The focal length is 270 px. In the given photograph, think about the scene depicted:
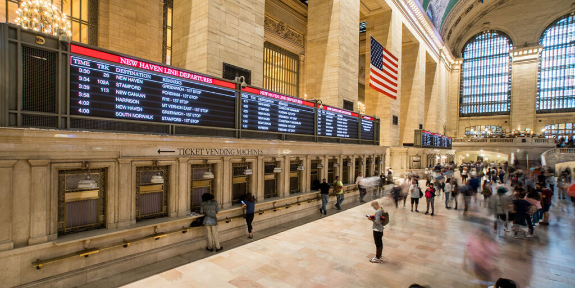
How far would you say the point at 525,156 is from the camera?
37.3m

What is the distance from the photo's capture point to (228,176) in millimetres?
8328

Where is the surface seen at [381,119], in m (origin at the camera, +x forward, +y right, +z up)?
(22.97, 8.03, 2.09)

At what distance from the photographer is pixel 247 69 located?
1027 centimetres

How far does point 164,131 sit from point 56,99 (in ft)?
7.08

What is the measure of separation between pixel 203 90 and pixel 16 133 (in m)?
3.99

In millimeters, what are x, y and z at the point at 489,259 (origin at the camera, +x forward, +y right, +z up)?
(5047, 3798, -2155)

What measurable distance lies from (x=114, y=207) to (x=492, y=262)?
7846mm

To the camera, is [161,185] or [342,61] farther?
[342,61]

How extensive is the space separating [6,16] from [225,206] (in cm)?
1195

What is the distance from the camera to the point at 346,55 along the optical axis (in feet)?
52.7

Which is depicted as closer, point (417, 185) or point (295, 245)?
point (295, 245)

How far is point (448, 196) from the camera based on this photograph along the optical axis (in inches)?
543

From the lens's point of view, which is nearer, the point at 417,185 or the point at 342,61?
the point at 417,185

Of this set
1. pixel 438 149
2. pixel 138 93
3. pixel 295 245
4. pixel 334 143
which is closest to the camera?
pixel 138 93

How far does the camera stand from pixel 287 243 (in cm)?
803

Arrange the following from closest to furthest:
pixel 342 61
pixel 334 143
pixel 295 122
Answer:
pixel 295 122 → pixel 334 143 → pixel 342 61

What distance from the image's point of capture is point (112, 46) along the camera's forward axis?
1299 centimetres

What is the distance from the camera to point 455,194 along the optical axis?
43.4 ft

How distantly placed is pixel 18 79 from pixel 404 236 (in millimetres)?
10448

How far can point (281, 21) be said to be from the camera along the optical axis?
76.3 ft

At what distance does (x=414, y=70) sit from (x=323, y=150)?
21.9 metres

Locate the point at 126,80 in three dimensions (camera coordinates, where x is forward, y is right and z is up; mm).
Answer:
(6066, -3628, 1437)
